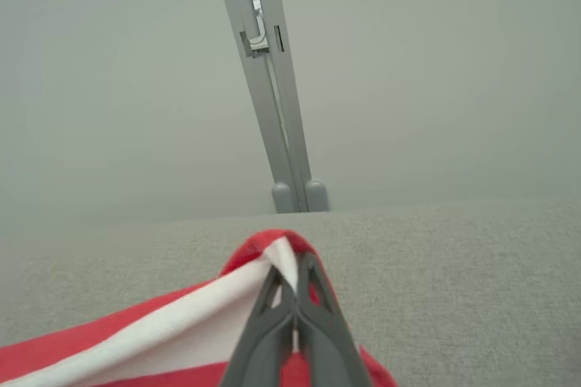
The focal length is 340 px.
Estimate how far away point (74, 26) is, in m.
0.528
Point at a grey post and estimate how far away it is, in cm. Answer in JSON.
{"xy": [273, 117], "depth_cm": 57.5}
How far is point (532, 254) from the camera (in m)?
0.258
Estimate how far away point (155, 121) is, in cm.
62.0
